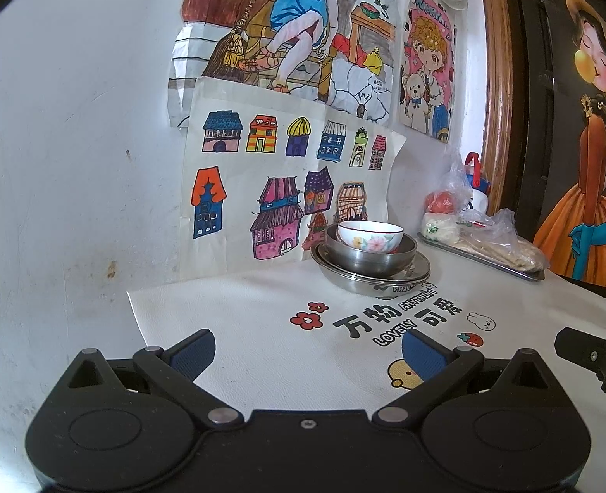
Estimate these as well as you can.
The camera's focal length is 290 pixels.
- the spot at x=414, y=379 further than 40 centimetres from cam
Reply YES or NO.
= NO
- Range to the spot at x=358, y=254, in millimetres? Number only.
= 334
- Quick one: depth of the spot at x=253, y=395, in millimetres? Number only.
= 183
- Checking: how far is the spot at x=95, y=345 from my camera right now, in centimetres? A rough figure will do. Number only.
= 27
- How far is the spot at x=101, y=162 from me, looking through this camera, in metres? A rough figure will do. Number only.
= 0.23
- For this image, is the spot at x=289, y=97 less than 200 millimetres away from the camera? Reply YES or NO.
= NO
